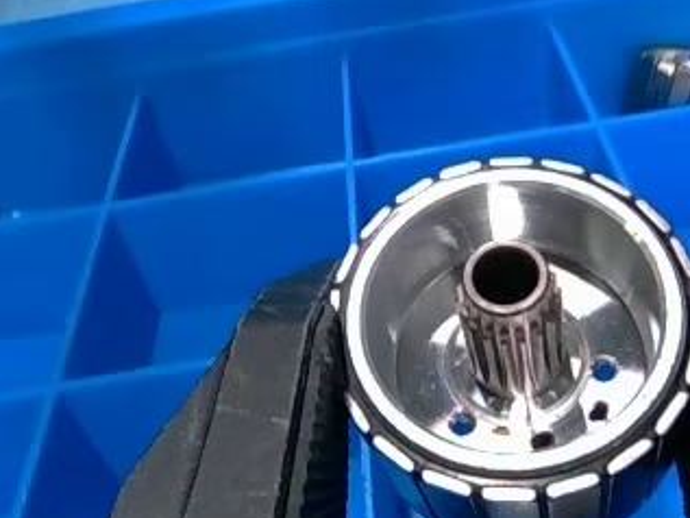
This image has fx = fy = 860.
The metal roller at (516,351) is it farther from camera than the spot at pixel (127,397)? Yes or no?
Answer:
no
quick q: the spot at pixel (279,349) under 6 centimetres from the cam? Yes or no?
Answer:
no
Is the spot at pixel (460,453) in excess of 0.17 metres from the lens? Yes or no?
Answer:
no
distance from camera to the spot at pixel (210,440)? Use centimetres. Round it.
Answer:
That's 7 centimetres.
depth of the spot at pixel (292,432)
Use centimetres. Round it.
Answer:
Looks like 7 centimetres.
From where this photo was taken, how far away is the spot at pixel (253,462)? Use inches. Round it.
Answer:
Around 3 inches.
